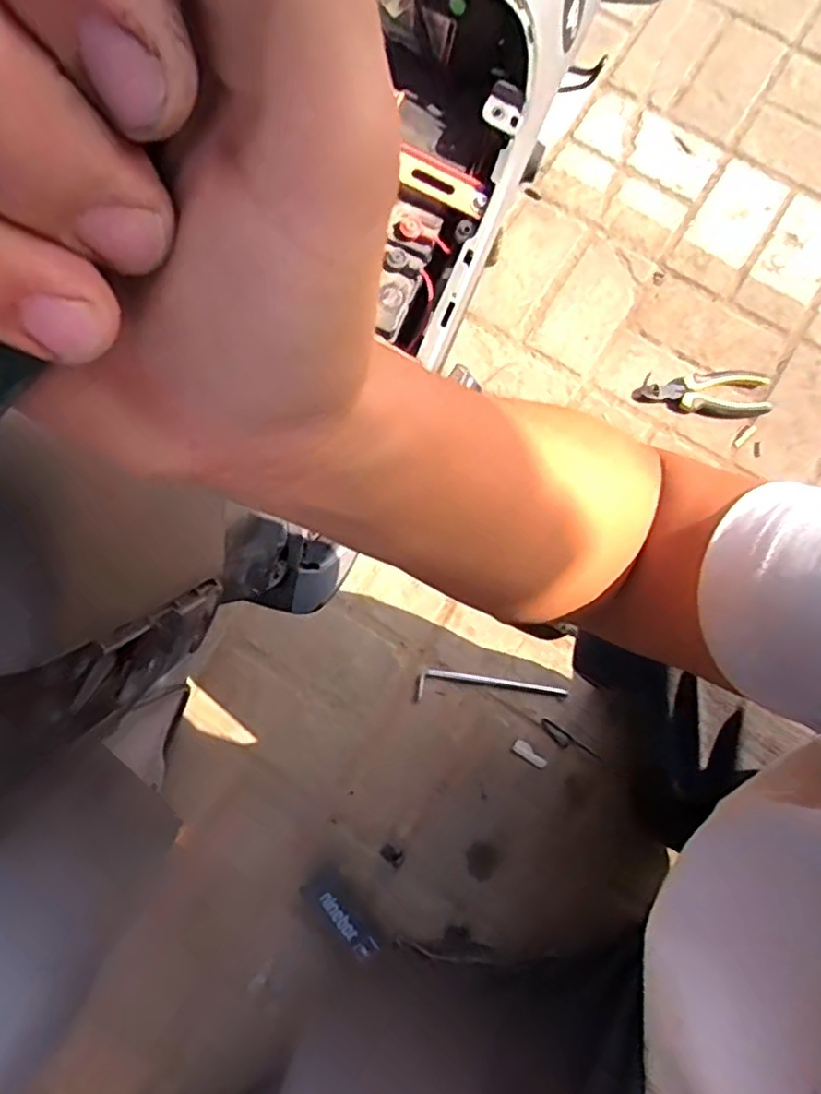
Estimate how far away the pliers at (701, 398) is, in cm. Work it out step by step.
Edges: (633, 391), (769, 385)
True size parallel to the image plane ≈ 16.8 cm
Apparent size = √((769 - 633)² + (391 - 385)²) = 136 px
Focal length ≈ 680 px
Depth = focal length × true size / apparent size = 680 × 16.8 / 136 = 84.0 cm
